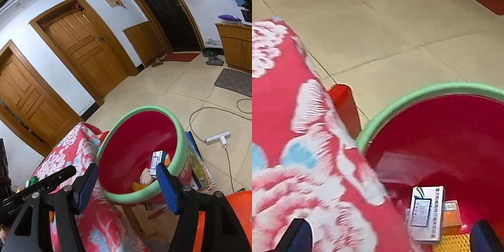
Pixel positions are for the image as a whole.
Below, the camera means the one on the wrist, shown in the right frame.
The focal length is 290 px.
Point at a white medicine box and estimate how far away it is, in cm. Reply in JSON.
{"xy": [426, 213], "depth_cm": 43.2}
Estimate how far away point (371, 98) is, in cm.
104.2
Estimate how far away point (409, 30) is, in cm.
139.1
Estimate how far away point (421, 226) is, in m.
0.42
